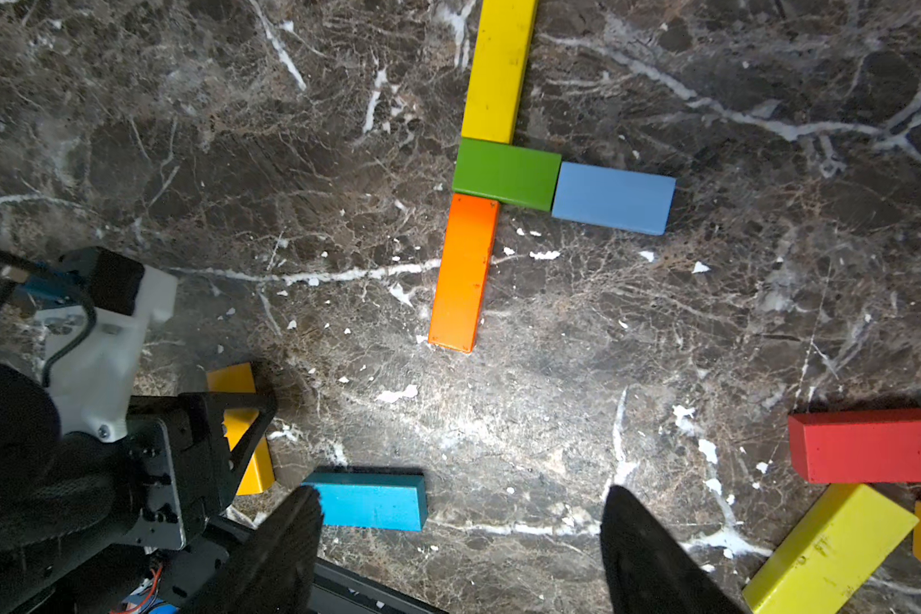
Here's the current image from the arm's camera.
- How far would I have to move to get from the light blue block at (x=612, y=198) to the orange block at (x=472, y=219) in a straight line in centimeters? Roughly is fine. Number only.
= 8
- Can you estimate how wide the orange block at (x=472, y=219) actually is in centimeters? Roughly is fine. Number only.
= 3
- Compute the real length of the green block at (x=510, y=174). Use centimeters. Roughly is fine. Number only.
= 6
- What is the maximum extent of the light blue block at (x=612, y=198) in centimeters? Roughly is fine. Number only.
= 6
